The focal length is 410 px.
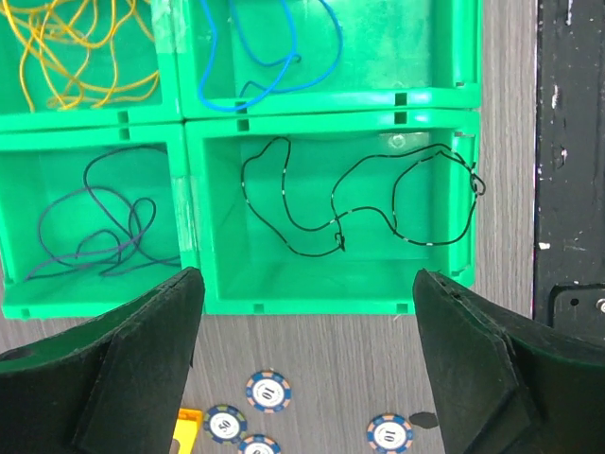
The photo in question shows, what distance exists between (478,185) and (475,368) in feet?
0.77

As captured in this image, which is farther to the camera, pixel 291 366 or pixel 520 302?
pixel 291 366

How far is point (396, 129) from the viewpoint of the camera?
0.23 m

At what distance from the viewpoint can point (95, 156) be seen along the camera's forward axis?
0.33 m

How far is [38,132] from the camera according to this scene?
0.25 meters

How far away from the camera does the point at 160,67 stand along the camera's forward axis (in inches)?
9.14

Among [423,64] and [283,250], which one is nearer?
[423,64]

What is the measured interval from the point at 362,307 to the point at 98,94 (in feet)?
0.83

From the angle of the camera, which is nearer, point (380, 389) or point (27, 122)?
point (27, 122)

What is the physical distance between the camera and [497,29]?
27.5 centimetres

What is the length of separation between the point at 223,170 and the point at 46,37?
0.498ft

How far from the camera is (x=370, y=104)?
222mm

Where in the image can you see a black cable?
(356, 203)

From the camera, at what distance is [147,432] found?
100mm

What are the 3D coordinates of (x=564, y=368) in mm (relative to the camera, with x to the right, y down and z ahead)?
(40, 22, 60)

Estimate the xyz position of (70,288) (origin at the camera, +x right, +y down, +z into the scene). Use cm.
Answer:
(-16.9, 4.5, 30.5)

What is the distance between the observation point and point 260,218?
0.32 metres

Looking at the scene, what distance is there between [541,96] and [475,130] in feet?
0.23
